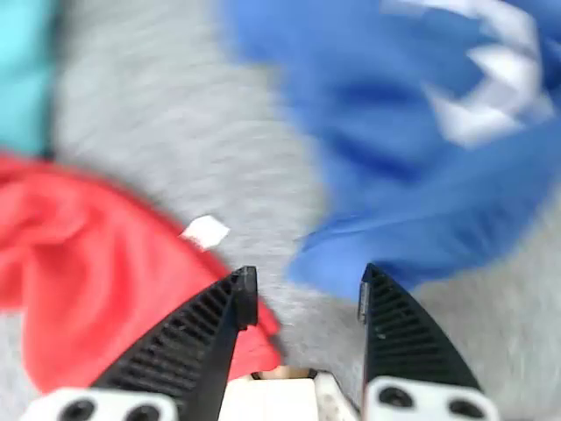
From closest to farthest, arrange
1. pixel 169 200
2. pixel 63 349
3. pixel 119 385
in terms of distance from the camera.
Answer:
pixel 119 385 → pixel 169 200 → pixel 63 349

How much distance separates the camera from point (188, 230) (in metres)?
0.221

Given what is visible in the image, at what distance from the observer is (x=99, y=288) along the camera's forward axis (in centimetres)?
23.5

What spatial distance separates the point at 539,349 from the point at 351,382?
0.391 ft

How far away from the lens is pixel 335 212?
217 millimetres

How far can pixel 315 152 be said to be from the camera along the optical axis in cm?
20.4

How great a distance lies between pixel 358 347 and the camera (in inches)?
9.82

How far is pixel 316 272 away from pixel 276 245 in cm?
2.6

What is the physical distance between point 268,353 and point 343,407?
62 mm

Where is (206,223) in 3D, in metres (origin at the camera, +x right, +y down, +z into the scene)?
(-0.036, 0.009, 0.219)

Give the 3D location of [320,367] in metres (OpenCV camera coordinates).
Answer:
(0.031, 0.102, 0.255)

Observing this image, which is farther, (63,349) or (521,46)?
(63,349)

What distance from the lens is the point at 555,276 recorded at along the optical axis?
232mm

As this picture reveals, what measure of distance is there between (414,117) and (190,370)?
0.527 ft

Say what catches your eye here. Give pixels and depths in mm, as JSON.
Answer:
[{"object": "teal shirt", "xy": [22, 71], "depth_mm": 188}, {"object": "red shirt", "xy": [80, 264], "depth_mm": 230}, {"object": "small white tag", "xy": [203, 231], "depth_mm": 221}]

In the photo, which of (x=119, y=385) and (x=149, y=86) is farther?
(x=149, y=86)

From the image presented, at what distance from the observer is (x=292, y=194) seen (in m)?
0.213

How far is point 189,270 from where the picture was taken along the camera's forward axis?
0.230 metres
